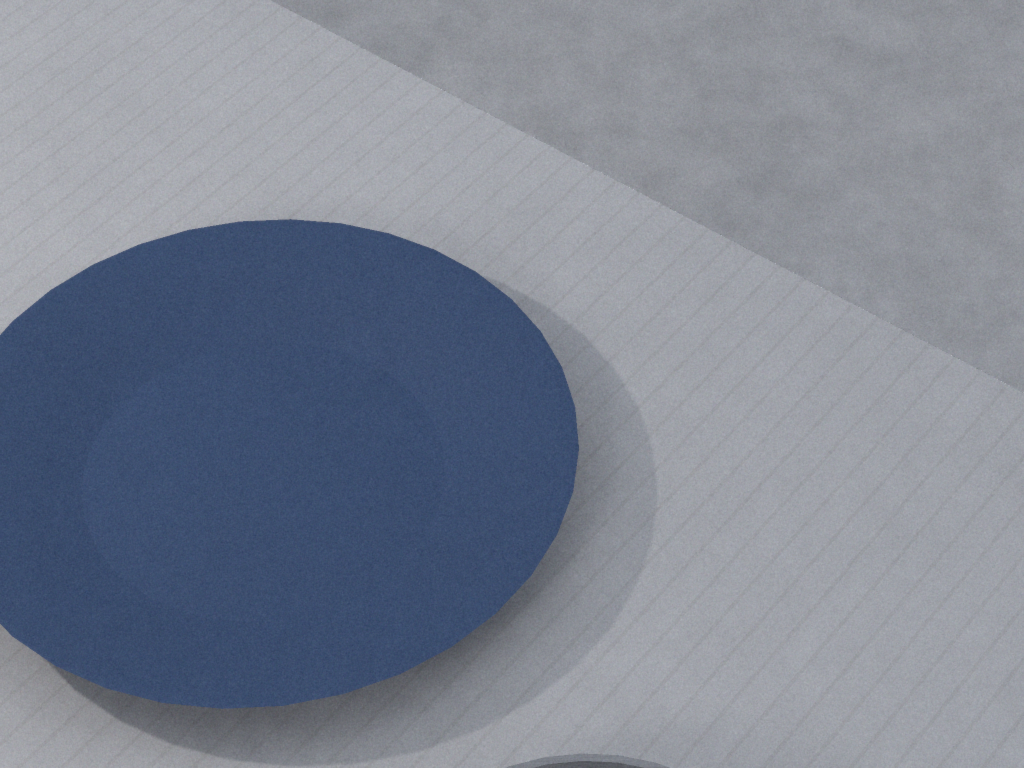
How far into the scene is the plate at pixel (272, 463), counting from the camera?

973 mm

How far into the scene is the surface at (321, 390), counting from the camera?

999 mm

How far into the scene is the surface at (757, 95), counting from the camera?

2528 mm

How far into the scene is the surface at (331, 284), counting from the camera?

1027 mm

